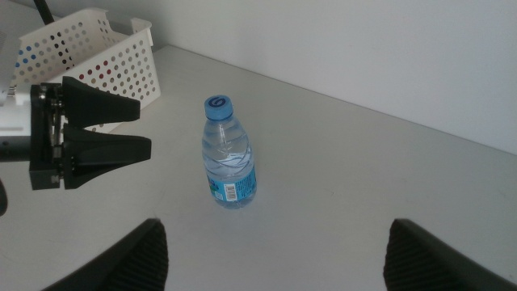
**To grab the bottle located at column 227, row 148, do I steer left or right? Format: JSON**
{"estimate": "left"}

